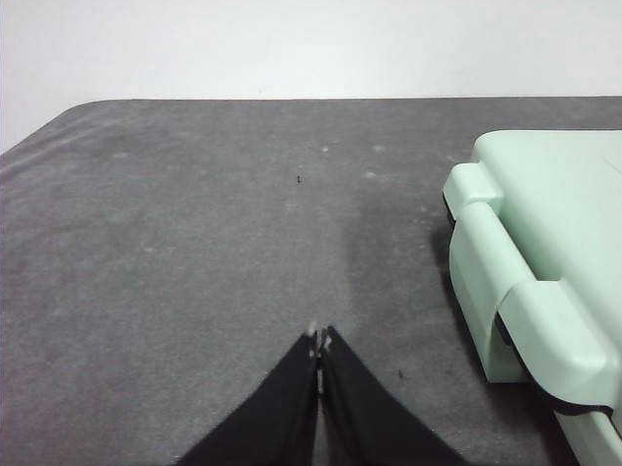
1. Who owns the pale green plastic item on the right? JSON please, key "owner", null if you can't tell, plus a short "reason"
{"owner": null, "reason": "can't tell ownership from the photo"}
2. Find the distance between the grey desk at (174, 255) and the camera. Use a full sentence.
The range from the camera to the grey desk at (174, 255) is 354 millimeters.
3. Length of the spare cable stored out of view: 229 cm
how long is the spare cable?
229 cm
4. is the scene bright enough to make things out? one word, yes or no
Yes
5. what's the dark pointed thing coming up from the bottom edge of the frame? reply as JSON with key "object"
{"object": "gripper fingers"}
